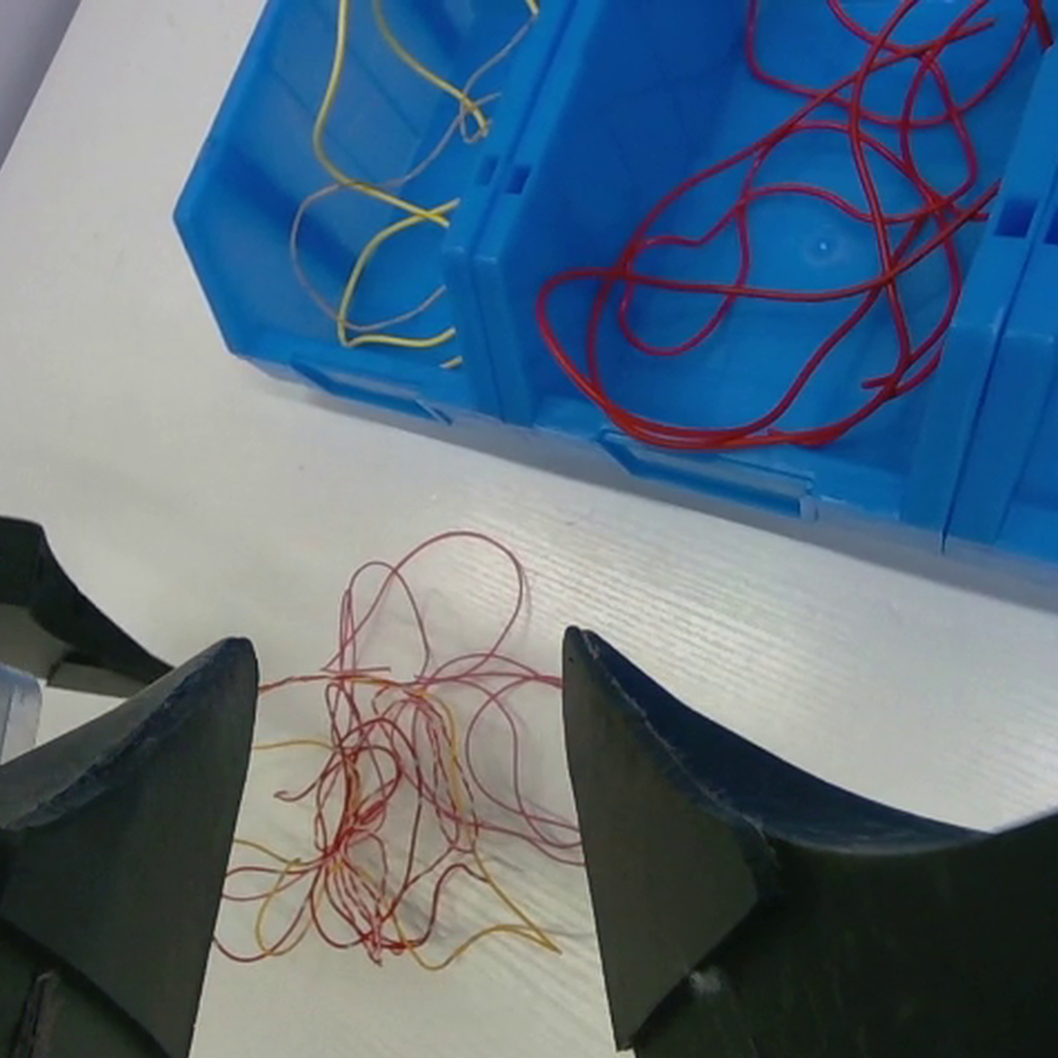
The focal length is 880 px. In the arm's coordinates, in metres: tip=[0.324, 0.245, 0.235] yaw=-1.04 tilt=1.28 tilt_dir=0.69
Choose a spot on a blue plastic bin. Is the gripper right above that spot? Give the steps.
Blue plastic bin: at (1047, 516)
Going straight down, the gripper lands at: (694, 768)
Error right in the picture ≈ 0.117 m
Error up in the picture ≈ 0.055 m
Picture right, in the arm's axes = (cos(yaw), sin(yaw)) = (cos(-1.04), sin(-1.04)) = (0.506, -0.862)
Picture up, in the arm's axes = (-sin(yaw), cos(yaw)) = (0.862, 0.506)
Move = error right * picture right + error up * picture up = 0.117 * (0.506, -0.862) + 0.055 * (0.862, 0.506) = (0.107, -0.073) m
New position = tip + move = (0.324, 0.245) + (0.107, -0.073) = (0.431, 0.172) m
Distance to move = sqrt(0.107^2 + (-0.073)^2) = 0.130 m
Lined up (within 0.02 m)? 0.130 >= 0.02, so no
